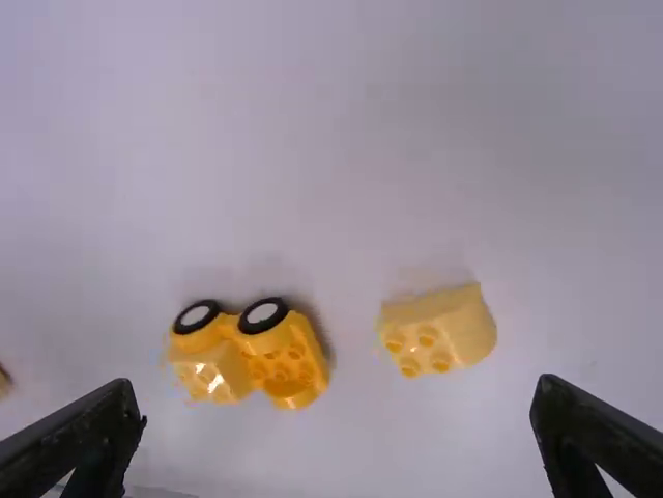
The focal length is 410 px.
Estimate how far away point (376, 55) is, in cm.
14.5
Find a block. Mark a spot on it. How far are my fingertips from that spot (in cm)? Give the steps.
Where the fingertips would meet: pixel (335, 403), depth ≈ 9.5 cm
Block: pixel (436, 330), depth ≈ 17.7 cm
Ahead = object depth - fingertip depth = 17.7 - 9.5 = 8.2 cm
Right of the fingertips ≈ 4.4 cm
Down from the fingertips ≈ -0.2 cm
Straight-line distance = sqrt(ahead^2 + right^2 + down^2) = sqrt(8.2^2 + 4.4^2 + (-0.2)^2) = 9.3 cm
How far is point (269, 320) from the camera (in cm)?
21.0
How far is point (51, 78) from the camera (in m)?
0.197
